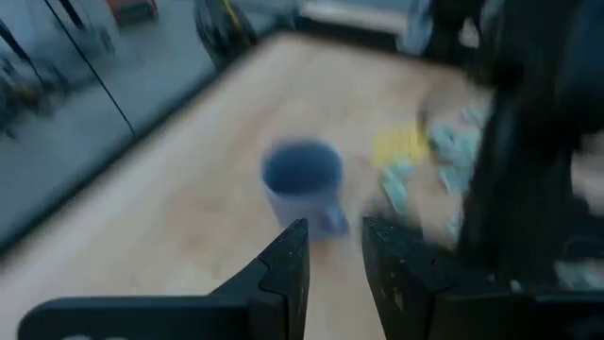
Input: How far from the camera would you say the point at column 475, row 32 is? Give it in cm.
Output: 55.4
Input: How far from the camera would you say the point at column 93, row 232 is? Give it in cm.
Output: 39.9
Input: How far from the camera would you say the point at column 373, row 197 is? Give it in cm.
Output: 40.8
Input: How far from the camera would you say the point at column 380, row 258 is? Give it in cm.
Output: 8.5
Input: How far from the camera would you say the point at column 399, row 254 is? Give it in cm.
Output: 7.5
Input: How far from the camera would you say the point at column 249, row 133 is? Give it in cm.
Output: 50.7
